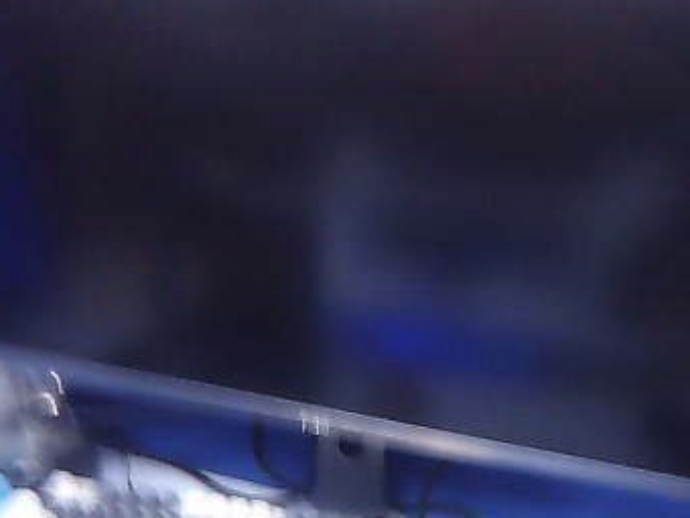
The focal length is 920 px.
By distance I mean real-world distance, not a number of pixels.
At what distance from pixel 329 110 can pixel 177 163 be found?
12.7 centimetres

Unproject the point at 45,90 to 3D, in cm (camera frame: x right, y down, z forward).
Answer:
(-21.6, -12.1, 71.7)

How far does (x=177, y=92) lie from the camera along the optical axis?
68.2 cm

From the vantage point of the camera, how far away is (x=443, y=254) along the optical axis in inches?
25.81

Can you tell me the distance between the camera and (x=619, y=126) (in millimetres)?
587

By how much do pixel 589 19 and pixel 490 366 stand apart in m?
0.252

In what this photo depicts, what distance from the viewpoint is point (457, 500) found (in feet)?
2.843

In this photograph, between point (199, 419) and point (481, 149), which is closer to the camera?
point (481, 149)

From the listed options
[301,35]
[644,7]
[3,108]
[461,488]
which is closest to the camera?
[644,7]

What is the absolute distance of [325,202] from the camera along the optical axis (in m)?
0.672

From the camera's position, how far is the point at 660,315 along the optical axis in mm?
616

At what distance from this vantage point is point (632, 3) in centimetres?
56.2

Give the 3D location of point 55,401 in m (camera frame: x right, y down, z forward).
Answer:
(-0.272, 0.136, 0.902)

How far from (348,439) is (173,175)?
0.945ft

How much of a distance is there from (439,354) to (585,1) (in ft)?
0.875

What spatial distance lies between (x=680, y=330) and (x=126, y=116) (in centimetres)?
42.4

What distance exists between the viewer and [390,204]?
656 mm

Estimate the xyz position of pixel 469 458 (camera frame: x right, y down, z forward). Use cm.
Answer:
(9.6, 15.5, 70.3)

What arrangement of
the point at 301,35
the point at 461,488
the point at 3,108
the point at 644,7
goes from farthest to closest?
the point at 461,488, the point at 3,108, the point at 301,35, the point at 644,7

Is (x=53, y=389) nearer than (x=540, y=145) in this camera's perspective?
No

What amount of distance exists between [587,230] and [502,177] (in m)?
0.068

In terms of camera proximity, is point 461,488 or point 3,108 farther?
point 461,488

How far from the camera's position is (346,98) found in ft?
2.104
